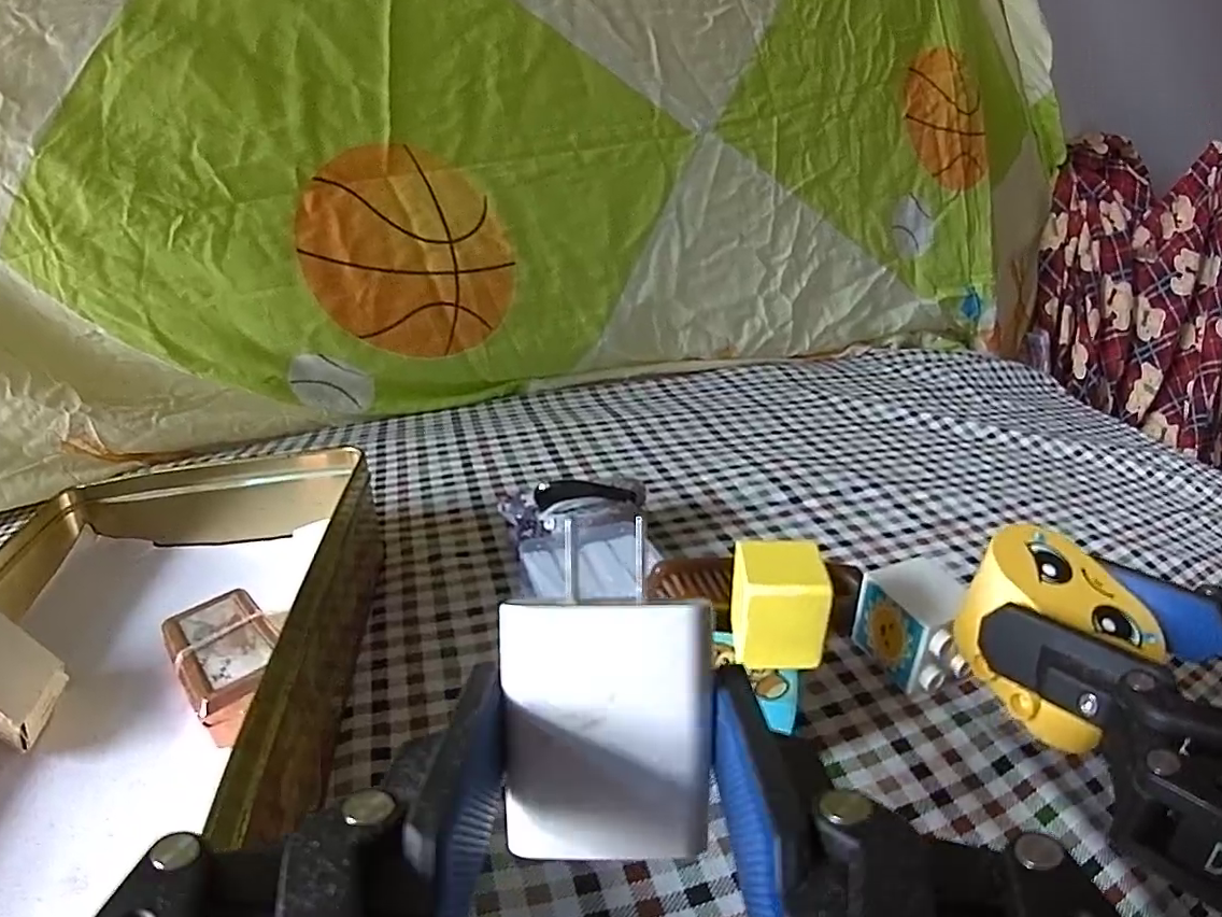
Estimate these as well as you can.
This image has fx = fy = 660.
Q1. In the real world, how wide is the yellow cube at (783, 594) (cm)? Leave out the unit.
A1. 2.8

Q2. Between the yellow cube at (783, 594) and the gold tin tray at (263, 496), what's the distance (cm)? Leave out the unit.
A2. 26.2

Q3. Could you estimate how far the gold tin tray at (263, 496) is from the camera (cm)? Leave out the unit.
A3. 30.5

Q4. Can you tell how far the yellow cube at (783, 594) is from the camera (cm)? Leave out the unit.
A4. 17.2

